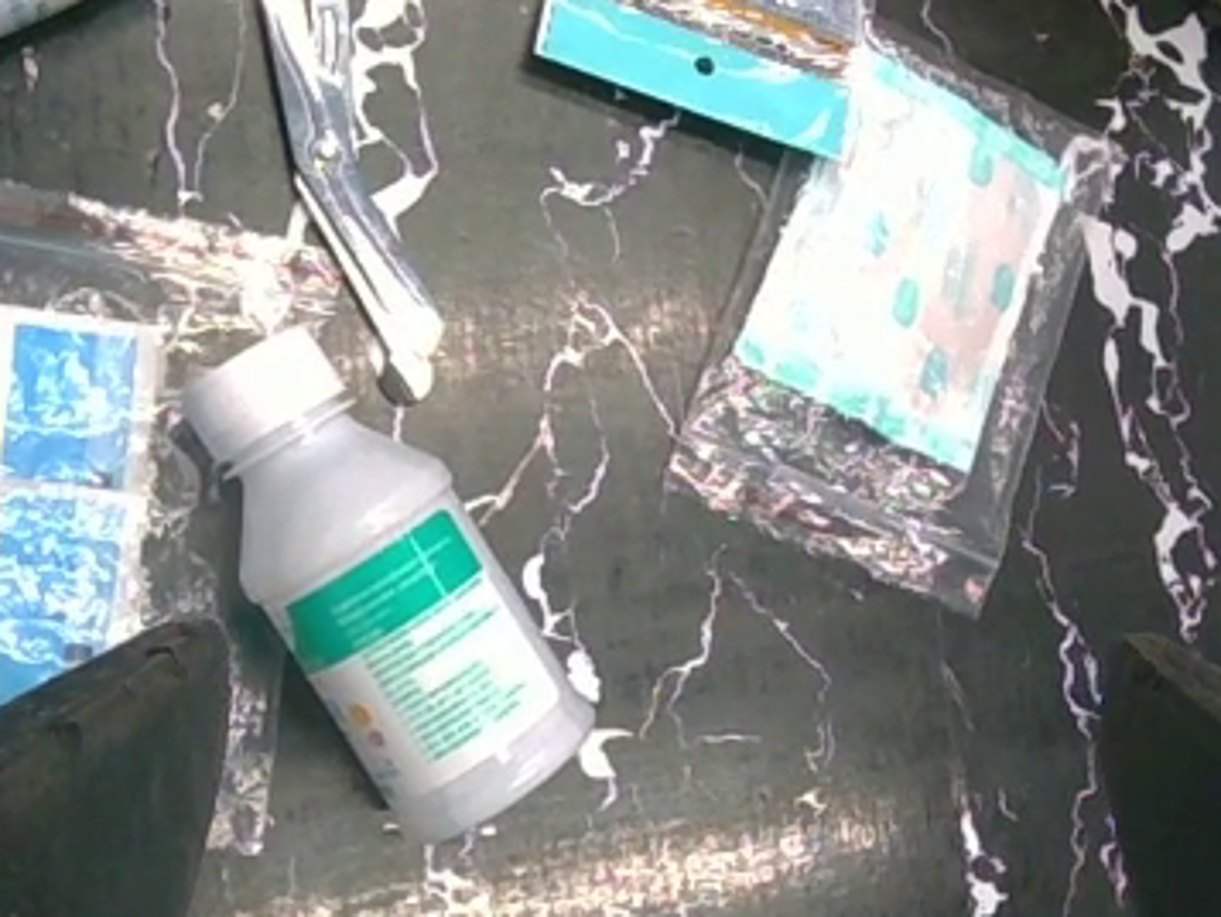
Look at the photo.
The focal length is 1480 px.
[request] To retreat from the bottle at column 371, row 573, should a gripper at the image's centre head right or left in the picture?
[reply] right
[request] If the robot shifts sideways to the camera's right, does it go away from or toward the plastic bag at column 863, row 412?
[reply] toward
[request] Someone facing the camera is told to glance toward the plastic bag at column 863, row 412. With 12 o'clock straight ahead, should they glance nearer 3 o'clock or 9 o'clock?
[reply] 9 o'clock
